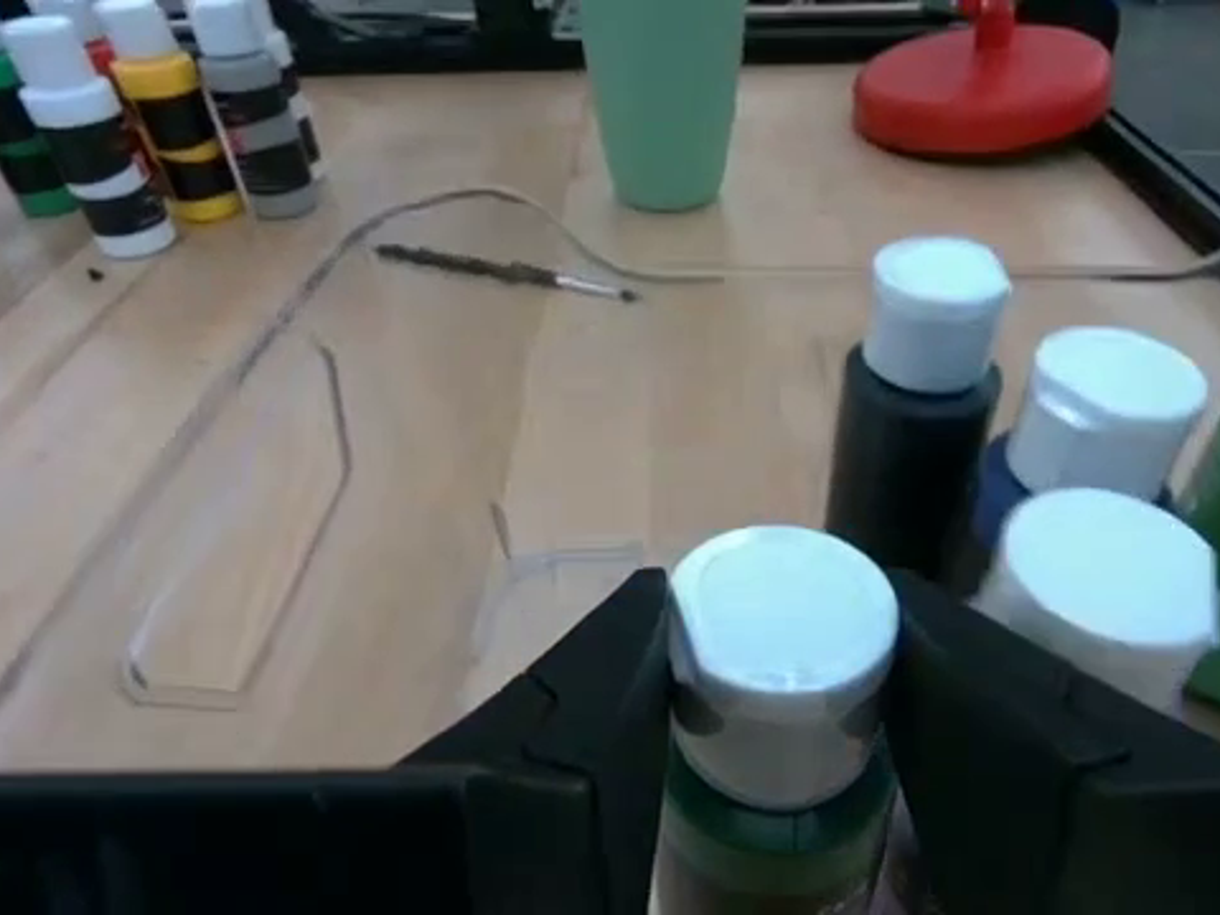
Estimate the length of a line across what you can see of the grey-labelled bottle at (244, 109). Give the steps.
Real span ≈ 3.1 cm
Edge pixels: (222, 118), (284, 95)
Span in the image = √((284 - 222)² + (118 - 95)²) = 66 px
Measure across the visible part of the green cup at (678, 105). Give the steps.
Real span ≈ 6.7 cm
Edge pixels: (596, 105), (733, 105)
Span in the image = 733 - 596 = 137 px
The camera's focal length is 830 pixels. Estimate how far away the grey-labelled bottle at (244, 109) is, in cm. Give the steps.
Distance from the camera = focal length × real span / span in the image = 830 × 3.1 / 66 = 39.0 cm
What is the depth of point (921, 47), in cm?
52.2
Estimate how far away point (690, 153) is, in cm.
40.9
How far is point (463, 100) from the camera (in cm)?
56.9
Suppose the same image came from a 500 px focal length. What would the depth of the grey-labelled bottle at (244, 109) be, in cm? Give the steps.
Distance from the camera = focal length × real span / span in the image = 500 × 3.1 / 66 = 23.5 cm
